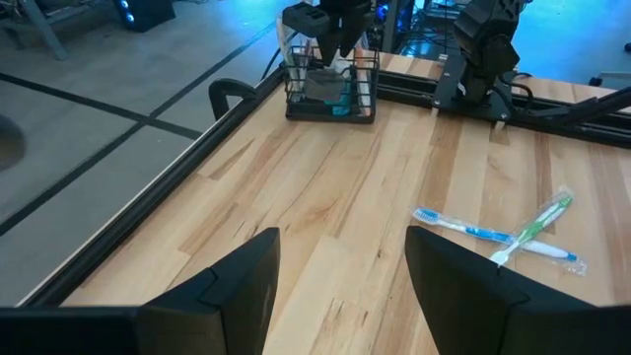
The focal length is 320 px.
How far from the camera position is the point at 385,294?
0.342 metres

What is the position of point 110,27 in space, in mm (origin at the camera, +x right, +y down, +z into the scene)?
(-2047, -1520, 3130)

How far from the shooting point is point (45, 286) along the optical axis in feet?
1.123

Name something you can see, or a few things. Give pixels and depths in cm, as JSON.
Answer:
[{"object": "holder", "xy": [331, 89], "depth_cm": 49.7}]

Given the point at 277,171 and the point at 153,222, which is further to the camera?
the point at 277,171

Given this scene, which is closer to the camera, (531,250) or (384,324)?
(384,324)

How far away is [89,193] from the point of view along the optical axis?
160.1 cm

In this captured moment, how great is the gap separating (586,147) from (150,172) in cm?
178.0

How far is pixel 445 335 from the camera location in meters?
0.081

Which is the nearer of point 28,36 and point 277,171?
point 277,171

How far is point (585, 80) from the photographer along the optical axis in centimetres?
216.8

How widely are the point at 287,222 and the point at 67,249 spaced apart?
1441 mm

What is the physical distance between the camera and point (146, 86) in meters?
2.331

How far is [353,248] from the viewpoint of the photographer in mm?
383

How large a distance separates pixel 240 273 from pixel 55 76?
3.248m

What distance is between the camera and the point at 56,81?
241.8 cm

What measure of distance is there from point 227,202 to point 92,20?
3922 millimetres

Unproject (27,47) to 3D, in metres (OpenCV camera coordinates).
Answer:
(-2.602, -1.189, 2.836)
